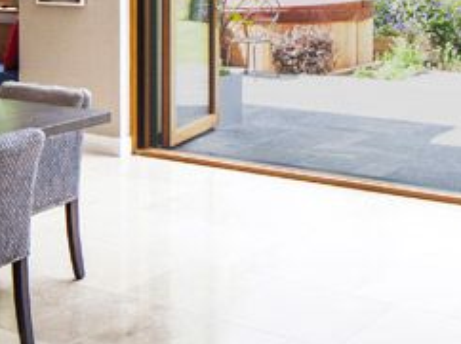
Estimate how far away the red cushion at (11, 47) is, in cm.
718.4
